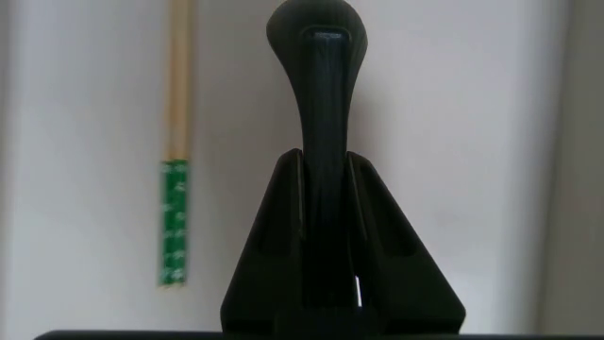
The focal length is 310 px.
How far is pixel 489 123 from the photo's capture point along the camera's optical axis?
6.93 inches

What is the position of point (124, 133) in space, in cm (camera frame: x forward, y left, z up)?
(18.2, 10.4, 2.0)

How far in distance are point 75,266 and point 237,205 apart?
0.344ft

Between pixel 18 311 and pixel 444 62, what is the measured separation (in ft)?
0.968

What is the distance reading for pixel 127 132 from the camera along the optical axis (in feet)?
0.598

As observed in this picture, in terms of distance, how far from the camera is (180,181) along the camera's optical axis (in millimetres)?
186

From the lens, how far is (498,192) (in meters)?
0.177

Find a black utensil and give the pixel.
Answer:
(316, 95)

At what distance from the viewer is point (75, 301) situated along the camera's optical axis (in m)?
0.185

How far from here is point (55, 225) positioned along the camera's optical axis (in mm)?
183

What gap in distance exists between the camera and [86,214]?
184 mm

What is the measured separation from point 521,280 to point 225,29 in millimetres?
230

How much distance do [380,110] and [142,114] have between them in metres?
0.141

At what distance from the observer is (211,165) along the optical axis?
0.186 meters

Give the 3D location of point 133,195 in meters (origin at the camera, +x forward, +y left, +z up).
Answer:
(0.185, 0.100, -0.017)
